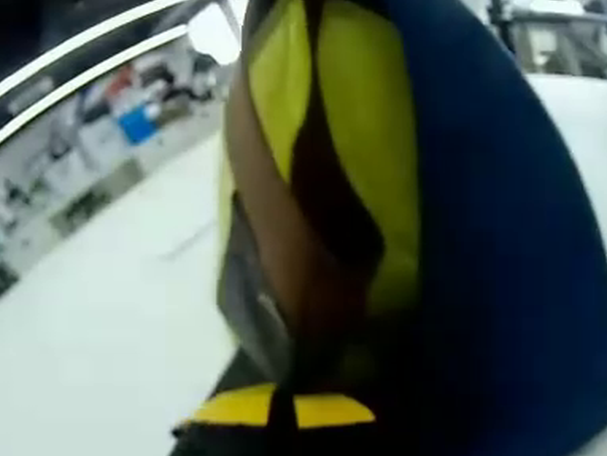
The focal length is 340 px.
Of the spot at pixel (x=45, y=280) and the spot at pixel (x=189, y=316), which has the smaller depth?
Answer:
The spot at pixel (x=189, y=316)
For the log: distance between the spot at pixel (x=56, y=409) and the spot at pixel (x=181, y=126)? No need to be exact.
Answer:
228 cm
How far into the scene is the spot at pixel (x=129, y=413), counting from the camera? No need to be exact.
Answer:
24 cm
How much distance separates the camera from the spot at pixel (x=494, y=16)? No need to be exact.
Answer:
67 cm
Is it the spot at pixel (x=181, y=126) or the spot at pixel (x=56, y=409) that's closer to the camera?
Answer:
The spot at pixel (x=56, y=409)
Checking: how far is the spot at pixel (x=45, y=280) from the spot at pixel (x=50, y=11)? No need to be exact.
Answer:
383 cm
